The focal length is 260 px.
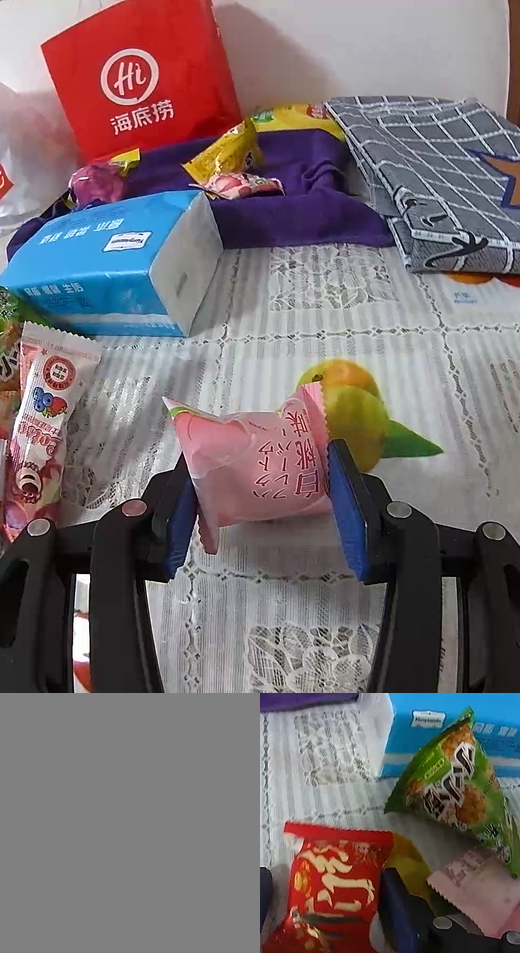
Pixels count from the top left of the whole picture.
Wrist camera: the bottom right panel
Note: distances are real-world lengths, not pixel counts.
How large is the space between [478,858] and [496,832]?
2.2 centimetres

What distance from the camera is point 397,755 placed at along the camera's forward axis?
14.3 cm

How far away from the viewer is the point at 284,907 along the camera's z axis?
108 millimetres

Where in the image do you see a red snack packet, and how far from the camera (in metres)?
(336, 901), 0.094 metres

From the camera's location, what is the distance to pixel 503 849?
0.12 metres

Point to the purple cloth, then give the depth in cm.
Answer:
(284,694), 16.7 cm

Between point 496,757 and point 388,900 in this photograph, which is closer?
point 388,900

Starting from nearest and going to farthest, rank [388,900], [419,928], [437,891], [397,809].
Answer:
[419,928] < [388,900] < [437,891] < [397,809]

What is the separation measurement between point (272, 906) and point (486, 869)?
107 millimetres

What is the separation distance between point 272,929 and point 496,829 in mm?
113

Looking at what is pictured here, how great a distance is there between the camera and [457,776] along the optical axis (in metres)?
0.12

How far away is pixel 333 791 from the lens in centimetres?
14.9

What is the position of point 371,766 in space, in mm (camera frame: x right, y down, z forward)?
(-12, -37, 164)

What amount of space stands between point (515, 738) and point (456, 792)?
70mm

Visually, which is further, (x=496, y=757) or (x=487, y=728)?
(x=496, y=757)

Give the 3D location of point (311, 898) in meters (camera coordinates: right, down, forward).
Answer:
(-0.029, 0.030, 0.093)

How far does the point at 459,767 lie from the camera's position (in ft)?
0.38

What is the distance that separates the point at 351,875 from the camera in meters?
0.10

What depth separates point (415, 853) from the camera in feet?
0.46
